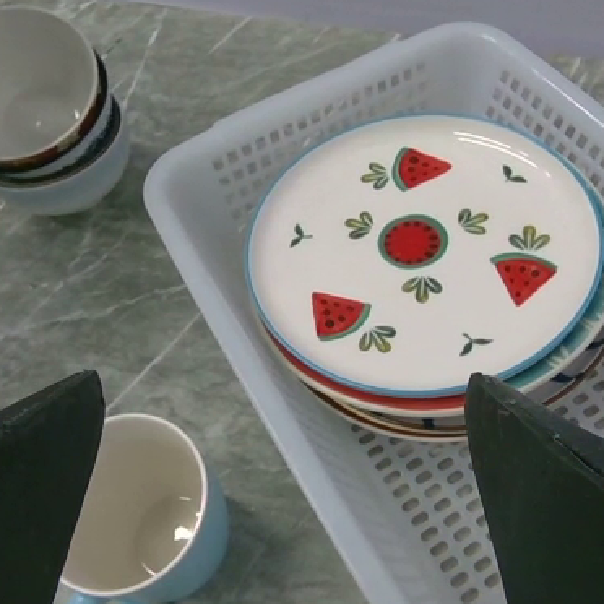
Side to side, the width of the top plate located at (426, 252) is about twenty centimetres.
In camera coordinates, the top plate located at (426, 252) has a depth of thirty-eight centimetres.
